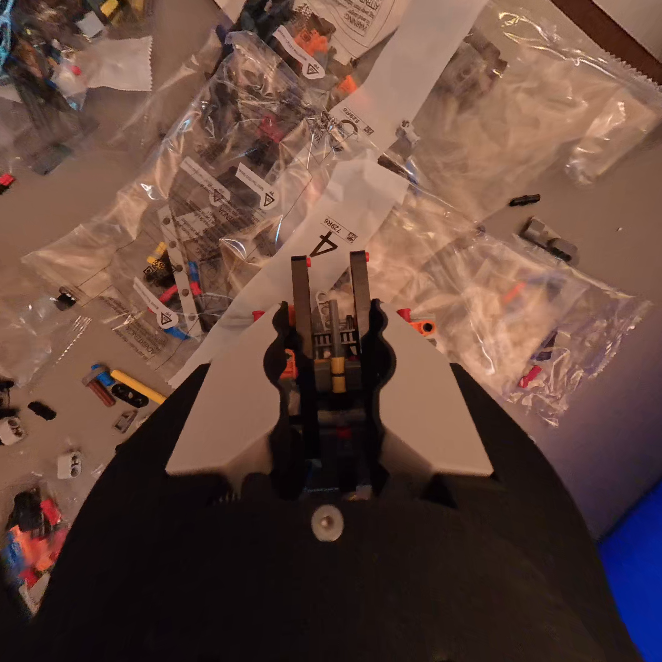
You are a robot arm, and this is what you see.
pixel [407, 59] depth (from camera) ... 167 mm
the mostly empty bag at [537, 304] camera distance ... 147 mm
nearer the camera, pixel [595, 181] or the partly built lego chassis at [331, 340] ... the partly built lego chassis at [331, 340]
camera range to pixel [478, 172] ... 167 mm
